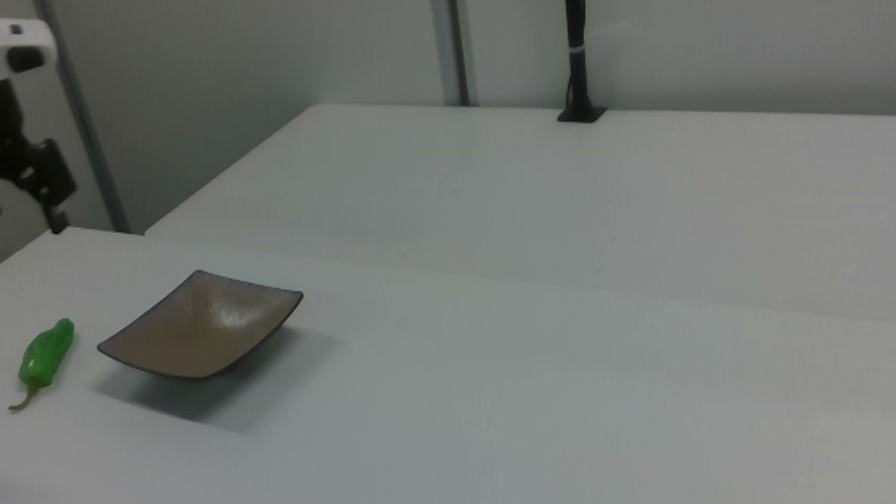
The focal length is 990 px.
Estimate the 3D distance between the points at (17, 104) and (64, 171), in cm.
7.6
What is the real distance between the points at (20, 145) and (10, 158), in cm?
1.6
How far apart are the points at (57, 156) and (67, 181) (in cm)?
2.7
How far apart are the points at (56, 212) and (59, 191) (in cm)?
3.4
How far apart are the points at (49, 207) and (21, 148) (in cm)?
6.6
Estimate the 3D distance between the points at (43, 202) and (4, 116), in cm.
9.4
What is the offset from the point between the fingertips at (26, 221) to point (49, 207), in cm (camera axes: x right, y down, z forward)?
3.9, -1.1, -4.5
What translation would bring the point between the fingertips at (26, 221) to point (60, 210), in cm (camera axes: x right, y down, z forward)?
4.8, -0.8, -3.7
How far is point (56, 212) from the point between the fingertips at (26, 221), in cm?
6.3
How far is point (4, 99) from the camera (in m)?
0.935
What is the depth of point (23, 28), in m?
0.932
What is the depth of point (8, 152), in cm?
96.3
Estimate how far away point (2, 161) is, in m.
0.971
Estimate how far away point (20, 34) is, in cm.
91.8
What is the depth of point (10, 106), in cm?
94.5
